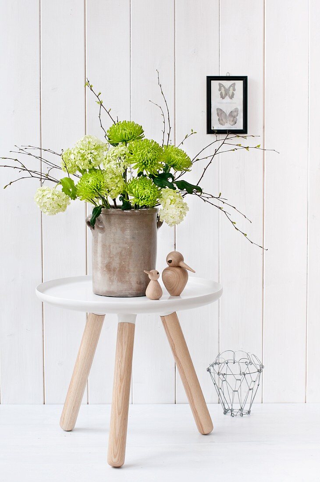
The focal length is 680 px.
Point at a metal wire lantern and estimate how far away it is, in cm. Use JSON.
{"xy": [236, 380], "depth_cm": 211.9}
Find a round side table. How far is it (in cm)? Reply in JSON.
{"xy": [124, 350], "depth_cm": 172.6}
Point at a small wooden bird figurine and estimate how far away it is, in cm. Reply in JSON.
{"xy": [175, 274], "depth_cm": 175.7}
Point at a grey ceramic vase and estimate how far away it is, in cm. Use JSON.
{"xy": [123, 251], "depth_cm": 174.1}
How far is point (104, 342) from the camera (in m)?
2.146
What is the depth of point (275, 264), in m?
2.142
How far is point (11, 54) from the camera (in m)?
2.081
